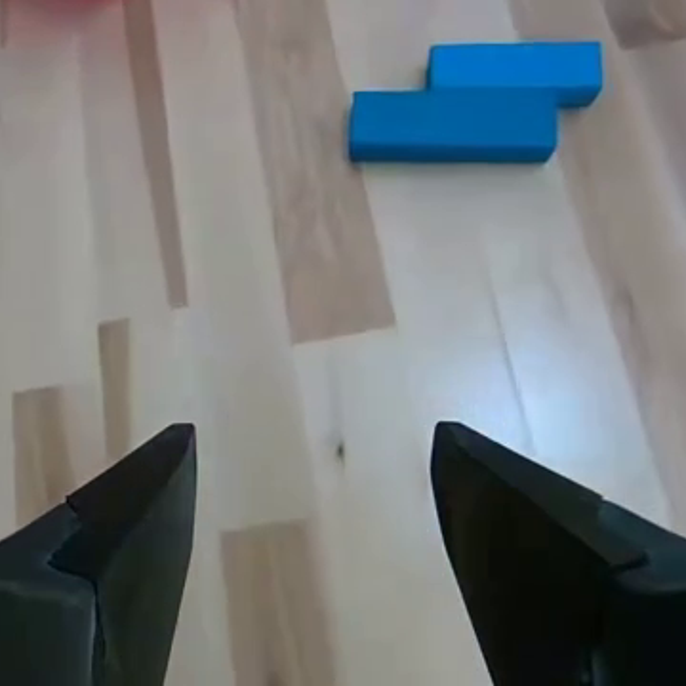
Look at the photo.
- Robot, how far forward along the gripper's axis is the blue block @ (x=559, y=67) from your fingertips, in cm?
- Around 20.6 centimetres forward.
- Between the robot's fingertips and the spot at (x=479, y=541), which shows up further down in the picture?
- In the picture, the spot at (x=479, y=541) appears further down.
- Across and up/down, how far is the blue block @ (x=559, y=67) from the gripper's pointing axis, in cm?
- Move the gripper 12.6 centimetres right and 7.7 centimetres up.
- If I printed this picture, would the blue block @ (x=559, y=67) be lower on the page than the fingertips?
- No.
